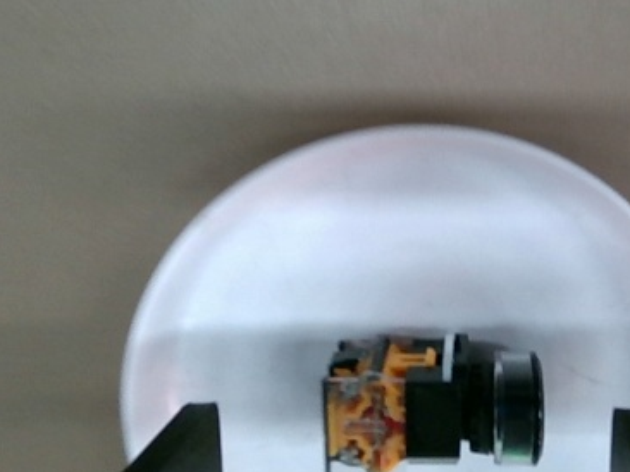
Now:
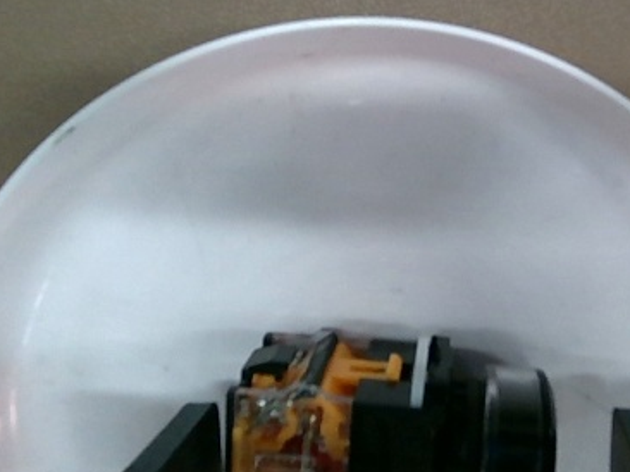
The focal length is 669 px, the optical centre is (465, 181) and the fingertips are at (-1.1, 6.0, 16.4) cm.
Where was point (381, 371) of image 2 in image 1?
[421, 360]
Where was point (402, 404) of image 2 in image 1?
[437, 381]
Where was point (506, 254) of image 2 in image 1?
[502, 271]
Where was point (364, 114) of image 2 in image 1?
[395, 186]
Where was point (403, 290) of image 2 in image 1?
[432, 302]
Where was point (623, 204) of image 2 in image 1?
[581, 229]
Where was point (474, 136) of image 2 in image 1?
[473, 195]
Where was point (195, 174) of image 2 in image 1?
[283, 235]
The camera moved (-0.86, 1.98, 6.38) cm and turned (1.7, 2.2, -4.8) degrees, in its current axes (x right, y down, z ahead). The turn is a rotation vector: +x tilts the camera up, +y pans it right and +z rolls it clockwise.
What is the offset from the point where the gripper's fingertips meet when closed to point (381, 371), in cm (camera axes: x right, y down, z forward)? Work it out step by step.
Match in image 1: (421, 360)
Lens distortion: small
With the camera's turn undone = (421, 360) rotated by (-1.7, -2.2, 4.8) degrees = (379, 377)
Parallax in y = 377 − 371 = 6 px, too small to triangulate
Depth ≈ 14.6 cm
Right of the camera = (x − centre x) × depth / focal length = (381 − 465) × 14.6 / 669 = -1.8 cm
Down from the camera = (y − centre y) × depth / focal length = (371 − 181) × 14.6 / 669 = 4.1 cm
From the fingertips = (right, down, depth) − fingertips = (-1.8, 4.1, 14.6) − (-1.1, 6.0, 16.4) = (-0.7, -1.9, -1.8) cm
If I closed now, would that point be between the fingertips? no
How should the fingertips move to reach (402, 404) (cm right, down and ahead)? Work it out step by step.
Match in image 1: (437, 381)
Lens distortion: small
With the camera's turn undone = (437, 381) rotated by (-1.7, -2.2, 4.8) degrees = (393, 399)
Parallax in x = 393 − 402 = -9 px, too small to triangulate
Depth ≈ 13.6 cm
Right of the camera = (x − centre x) × depth / focal length = (402 − 465) × 13.6 / 669 = -1.3 cm
Down from the camera = (y − centre y) × depth / focal length = (404 − 181) × 13.6 / 669 = 4.5 cm
From the fingertips = (right, down, depth) − fingertips = (-1.3, 4.5, 13.6) − (-1.1, 6.0, 16.4) = (-0.2, -1.5, -2.8) cm
If I closed now, would that point be between the fingertips? maybe
